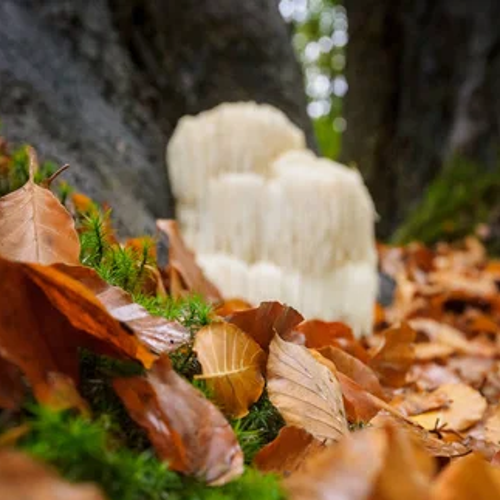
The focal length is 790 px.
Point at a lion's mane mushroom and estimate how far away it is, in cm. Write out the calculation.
Location: (274, 214)
Opposite edges: (181, 121), (372, 322)
Size in the image = √((372 − 181)² + (322 − 121)²) = 277 px
Physical size ≈ 19.3 cm
Depth = focal length × physical size ÷ size in the image = 790 × 19.3 ÷ 277 = 55.0 cm
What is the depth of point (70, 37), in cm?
54.4
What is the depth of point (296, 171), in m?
0.53
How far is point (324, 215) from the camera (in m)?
0.53
